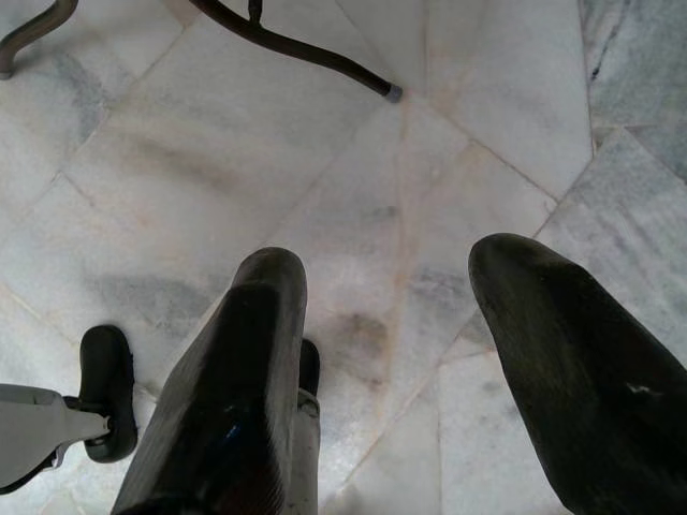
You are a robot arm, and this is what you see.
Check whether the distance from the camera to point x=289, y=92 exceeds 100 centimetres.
No
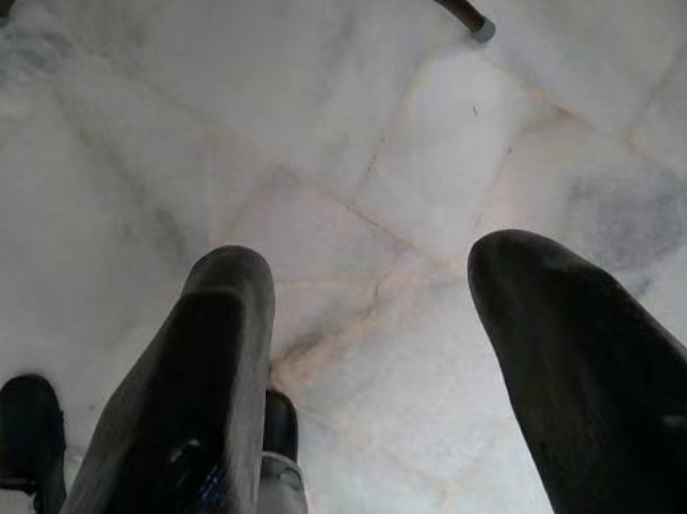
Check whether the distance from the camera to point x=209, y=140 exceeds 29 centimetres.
Yes
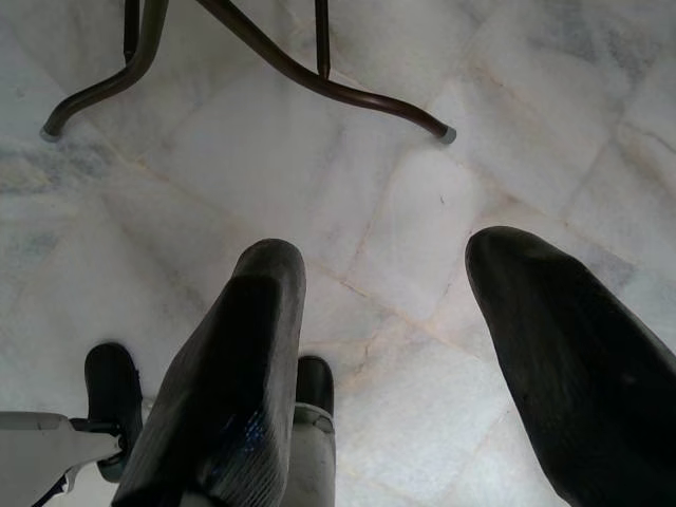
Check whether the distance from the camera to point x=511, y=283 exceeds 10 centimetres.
No
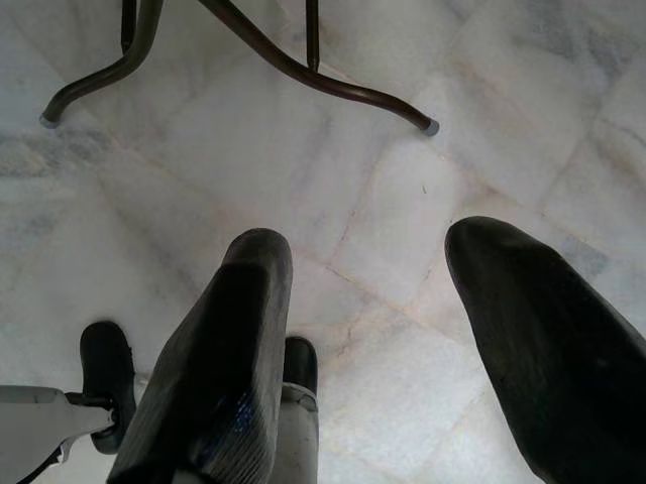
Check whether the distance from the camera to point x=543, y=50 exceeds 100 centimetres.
No
